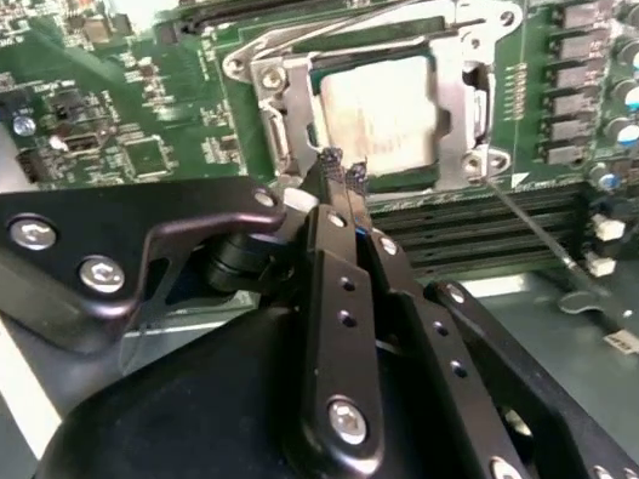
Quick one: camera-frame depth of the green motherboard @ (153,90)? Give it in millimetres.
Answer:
Roughly 173 mm from the viewpoint.
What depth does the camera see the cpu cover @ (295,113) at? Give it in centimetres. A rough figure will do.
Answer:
Approximately 17 cm.
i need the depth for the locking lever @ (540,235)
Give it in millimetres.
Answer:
It's roughly 215 mm from the lens.
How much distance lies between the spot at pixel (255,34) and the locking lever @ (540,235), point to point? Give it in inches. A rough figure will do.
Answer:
They're about 6 in apart.
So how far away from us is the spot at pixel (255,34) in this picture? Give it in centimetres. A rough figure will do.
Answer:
Approximately 16 cm.
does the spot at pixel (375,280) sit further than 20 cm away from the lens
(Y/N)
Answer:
N.
